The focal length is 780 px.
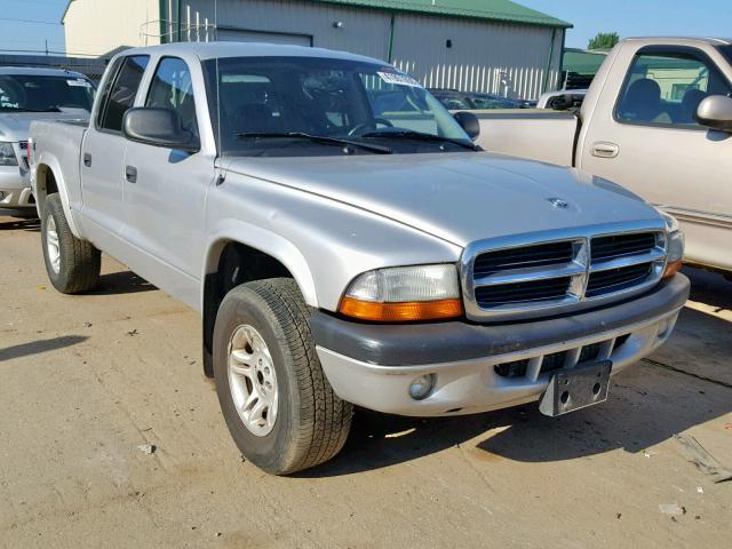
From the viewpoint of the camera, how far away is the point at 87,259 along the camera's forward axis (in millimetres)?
5859

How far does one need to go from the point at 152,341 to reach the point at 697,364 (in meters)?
3.45

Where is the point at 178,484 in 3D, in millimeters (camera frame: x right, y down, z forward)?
(-789, 886, 3289)

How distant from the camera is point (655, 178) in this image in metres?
5.50

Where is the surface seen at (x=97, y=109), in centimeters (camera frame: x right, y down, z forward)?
(-181, -111, 525)

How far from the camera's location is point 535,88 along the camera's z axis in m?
32.1

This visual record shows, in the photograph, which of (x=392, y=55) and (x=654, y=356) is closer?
(x=654, y=356)

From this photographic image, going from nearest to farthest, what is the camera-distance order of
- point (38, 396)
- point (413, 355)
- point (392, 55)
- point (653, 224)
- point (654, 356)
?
point (413, 355) → point (653, 224) → point (38, 396) → point (654, 356) → point (392, 55)

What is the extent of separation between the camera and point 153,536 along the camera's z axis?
9.57 feet

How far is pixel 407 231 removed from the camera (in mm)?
2855

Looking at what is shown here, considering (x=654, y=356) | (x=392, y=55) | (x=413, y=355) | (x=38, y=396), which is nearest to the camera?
(x=413, y=355)

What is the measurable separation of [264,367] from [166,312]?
261 centimetres

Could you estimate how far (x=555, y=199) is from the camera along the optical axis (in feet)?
10.6

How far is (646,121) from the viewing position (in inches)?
225

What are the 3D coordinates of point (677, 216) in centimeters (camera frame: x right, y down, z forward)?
(216, -40, 539)

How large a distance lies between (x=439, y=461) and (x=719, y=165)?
305 cm

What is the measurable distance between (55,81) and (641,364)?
26.6 ft

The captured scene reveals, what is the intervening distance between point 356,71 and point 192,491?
8.32 ft

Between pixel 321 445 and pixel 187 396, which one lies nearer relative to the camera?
pixel 321 445

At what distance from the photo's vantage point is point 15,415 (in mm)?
3898

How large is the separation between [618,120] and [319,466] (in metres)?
3.78

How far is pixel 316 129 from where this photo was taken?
4.02m

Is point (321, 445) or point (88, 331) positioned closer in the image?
point (321, 445)
